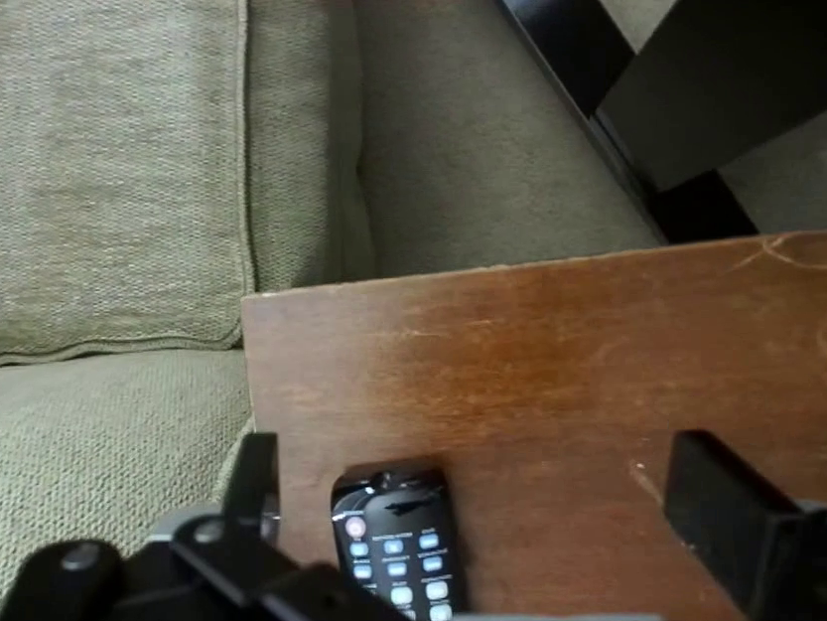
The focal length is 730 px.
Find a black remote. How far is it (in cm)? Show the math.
Position in the image: (390, 500)
Endpoints: (340, 556), (457, 537)
Span in the image = √((457 - 340)² + (556 - 537)²) = 119 px
True span ≈ 4.9 cm
Distance = focal length · true span / span in the image = 730 · 4.9 / 119 = 30.1 cm
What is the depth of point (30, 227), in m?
0.481
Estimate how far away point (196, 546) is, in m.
0.112
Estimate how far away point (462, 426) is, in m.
0.311
